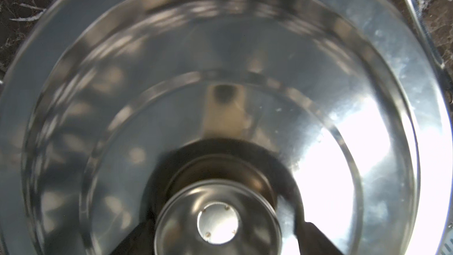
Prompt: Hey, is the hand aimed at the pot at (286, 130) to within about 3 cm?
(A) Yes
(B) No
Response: (B) No

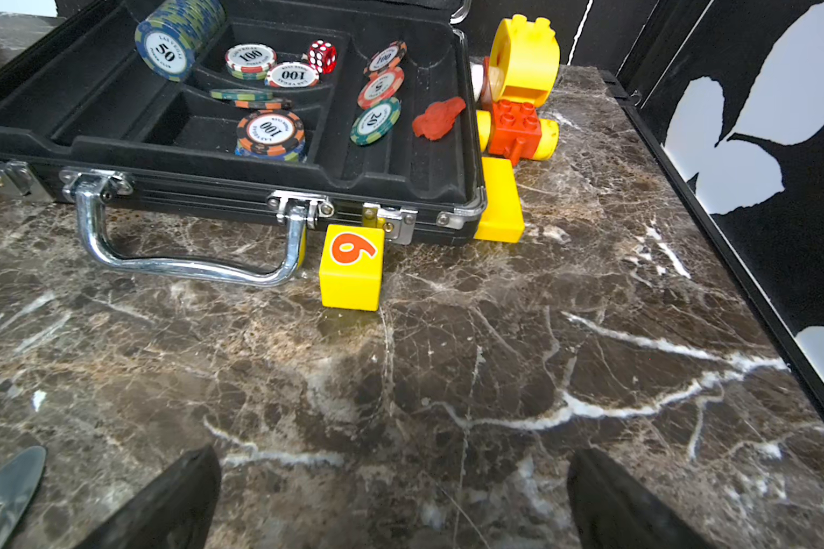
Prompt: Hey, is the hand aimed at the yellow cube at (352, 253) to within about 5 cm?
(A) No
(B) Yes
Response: (B) Yes

